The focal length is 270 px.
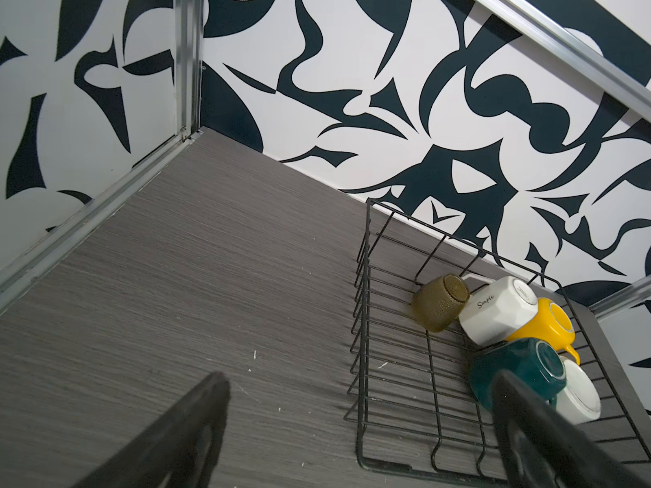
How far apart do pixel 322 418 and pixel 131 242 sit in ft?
1.09

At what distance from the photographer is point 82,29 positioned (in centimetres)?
34.8

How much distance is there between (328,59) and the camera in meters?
0.49

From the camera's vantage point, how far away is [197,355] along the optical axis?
34.7cm

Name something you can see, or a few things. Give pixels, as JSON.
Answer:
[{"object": "black wire dish rack", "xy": [363, 296]}]

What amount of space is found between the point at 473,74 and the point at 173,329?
594 mm

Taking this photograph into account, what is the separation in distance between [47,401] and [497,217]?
0.79 meters

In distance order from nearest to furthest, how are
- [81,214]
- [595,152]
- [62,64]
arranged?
1. [62,64]
2. [81,214]
3. [595,152]

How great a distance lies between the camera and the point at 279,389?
1.156ft

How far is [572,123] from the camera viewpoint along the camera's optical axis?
1.516 feet

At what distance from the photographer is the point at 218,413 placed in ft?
0.30

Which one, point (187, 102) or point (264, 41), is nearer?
point (264, 41)

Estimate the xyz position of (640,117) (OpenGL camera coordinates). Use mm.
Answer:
(583, 219, -428)

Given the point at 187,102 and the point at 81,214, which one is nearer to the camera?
the point at 81,214

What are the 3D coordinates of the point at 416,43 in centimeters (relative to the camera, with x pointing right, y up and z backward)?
(15.6, 32.3, -44.1)

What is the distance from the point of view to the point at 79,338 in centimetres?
32.4

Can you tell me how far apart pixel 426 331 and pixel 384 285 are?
104 millimetres

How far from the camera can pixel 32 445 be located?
27.2 cm
